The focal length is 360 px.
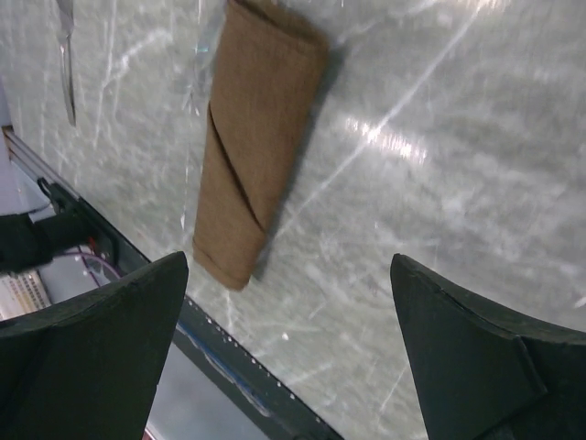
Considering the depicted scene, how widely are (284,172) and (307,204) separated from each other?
35 millimetres

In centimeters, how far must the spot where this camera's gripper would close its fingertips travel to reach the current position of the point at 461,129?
13.6

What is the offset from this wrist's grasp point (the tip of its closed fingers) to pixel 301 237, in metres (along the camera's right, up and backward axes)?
(0.007, 0.001, -0.169)

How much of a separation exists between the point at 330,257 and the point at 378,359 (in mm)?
101

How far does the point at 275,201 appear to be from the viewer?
0.302 m

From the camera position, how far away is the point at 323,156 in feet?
0.901

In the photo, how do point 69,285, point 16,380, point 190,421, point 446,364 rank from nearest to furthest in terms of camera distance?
point 16,380 → point 446,364 → point 190,421 → point 69,285

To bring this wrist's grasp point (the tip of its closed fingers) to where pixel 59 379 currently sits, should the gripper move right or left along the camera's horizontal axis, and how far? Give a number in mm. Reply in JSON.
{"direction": "left", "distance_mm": 44}

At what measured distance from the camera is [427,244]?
0.814ft

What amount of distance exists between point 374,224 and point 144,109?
0.948 ft

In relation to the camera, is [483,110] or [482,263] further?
[482,263]

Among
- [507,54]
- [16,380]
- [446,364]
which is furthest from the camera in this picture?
[507,54]

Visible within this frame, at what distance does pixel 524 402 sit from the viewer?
0.061 meters

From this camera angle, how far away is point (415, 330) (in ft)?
0.392

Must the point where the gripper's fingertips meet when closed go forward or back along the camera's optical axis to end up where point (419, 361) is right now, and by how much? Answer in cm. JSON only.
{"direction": "back", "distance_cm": 3.5}

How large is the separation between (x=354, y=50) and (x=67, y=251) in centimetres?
57.6

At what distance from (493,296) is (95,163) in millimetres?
525

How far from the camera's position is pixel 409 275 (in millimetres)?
125

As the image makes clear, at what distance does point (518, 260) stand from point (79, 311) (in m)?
0.226

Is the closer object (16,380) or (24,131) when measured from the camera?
(16,380)

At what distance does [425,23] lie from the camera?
20.2 centimetres

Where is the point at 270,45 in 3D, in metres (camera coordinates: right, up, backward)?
(-0.019, 0.111, -0.231)

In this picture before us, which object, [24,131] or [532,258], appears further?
[24,131]

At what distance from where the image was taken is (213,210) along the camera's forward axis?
1.100 ft

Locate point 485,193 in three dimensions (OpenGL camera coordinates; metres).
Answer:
(0.111, 0.014, -0.214)

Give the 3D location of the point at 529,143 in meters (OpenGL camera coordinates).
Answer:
(0.123, 0.040, -0.192)

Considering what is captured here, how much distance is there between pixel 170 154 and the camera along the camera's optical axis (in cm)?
39.5
